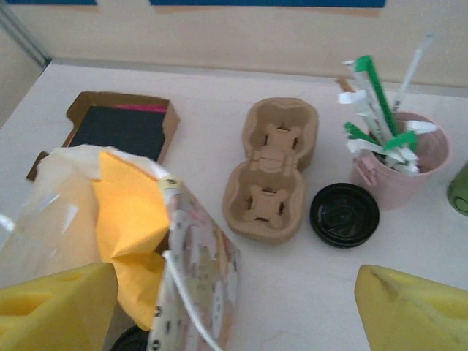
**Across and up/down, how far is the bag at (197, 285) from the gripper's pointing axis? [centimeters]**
2.9 left, then 9.9 down

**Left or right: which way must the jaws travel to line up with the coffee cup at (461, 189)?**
right

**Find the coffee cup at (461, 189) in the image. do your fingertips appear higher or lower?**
lower

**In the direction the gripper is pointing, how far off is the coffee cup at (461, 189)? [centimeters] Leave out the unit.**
25.6

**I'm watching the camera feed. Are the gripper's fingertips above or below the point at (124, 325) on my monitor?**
above

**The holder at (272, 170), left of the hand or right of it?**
right

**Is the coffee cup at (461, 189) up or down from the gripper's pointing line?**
down

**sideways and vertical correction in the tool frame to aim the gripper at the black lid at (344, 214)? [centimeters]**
15.5 right, then 16.1 down

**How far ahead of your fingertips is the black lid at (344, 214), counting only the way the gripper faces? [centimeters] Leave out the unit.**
27.2

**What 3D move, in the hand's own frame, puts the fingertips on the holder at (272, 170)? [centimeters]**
5.1 right, then 10.1 down, then 29.2 forward

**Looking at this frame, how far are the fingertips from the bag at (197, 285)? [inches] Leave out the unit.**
5.3

